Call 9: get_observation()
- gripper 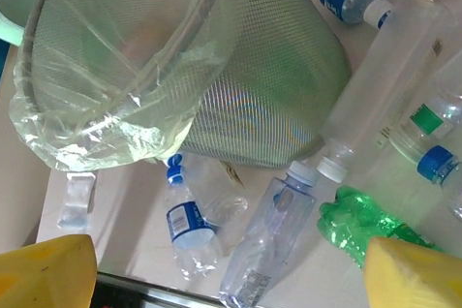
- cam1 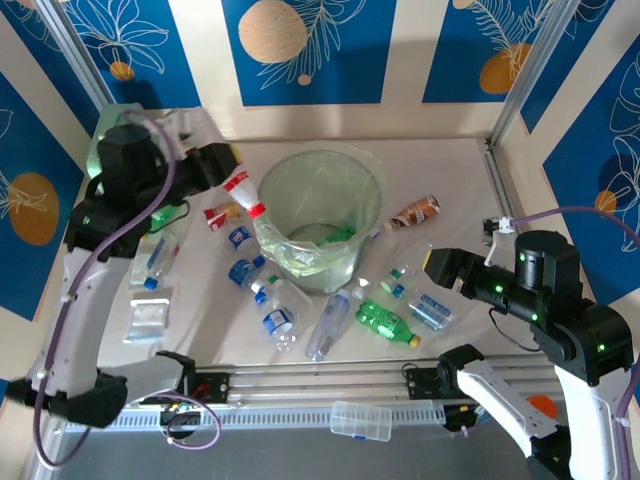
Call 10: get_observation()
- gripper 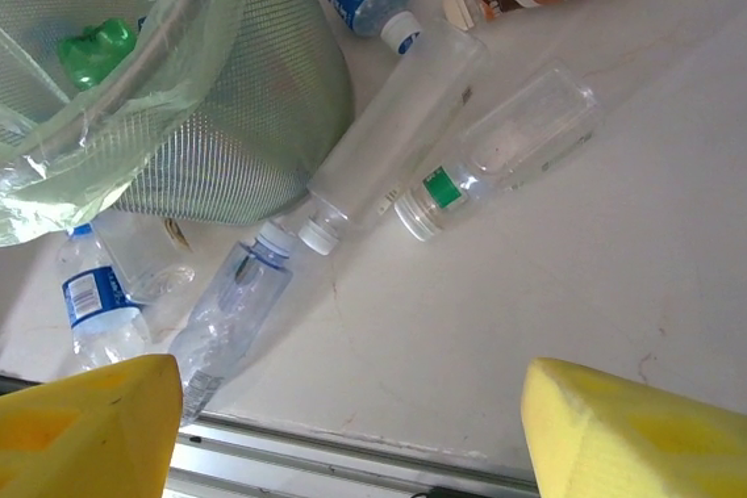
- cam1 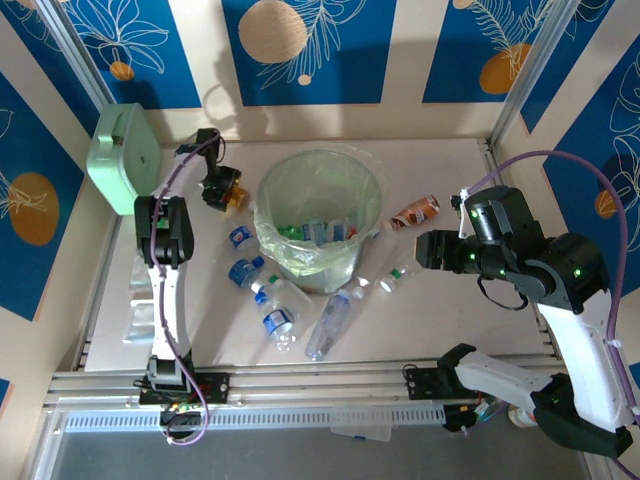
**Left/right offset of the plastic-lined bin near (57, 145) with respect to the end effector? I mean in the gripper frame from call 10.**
About 0.108 m to the left, I think.

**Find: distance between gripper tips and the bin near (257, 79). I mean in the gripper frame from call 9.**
approx 0.233 m

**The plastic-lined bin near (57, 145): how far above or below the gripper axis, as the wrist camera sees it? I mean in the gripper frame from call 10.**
You need 0.004 m up.

